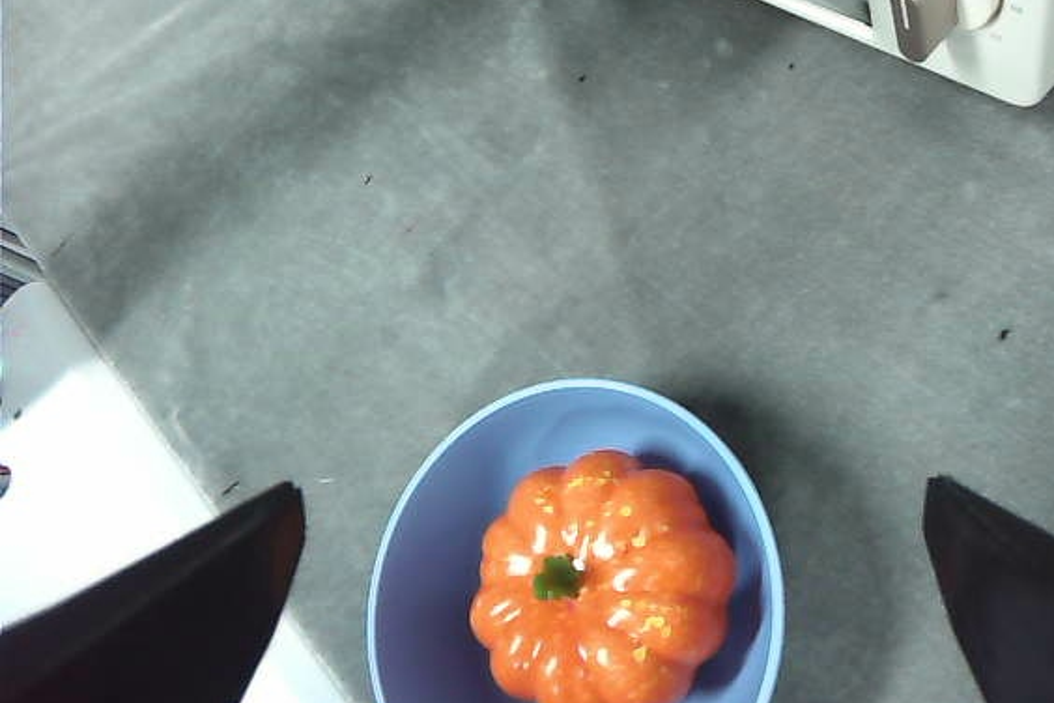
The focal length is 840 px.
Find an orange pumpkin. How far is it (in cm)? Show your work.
Location: (608, 573)
Edge pixels: (529, 700), (679, 474)
Apparent size = sqrt((679 - 529)^2 + (700 - 474)^2) = 271 px
True size: about 7.9 cm
Distance from the camera = focal length * true size / apparent size = 840 * 7.9 / 271 = 24.5 cm
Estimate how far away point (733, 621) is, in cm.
26.6
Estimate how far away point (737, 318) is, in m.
0.321
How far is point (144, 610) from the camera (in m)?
0.087
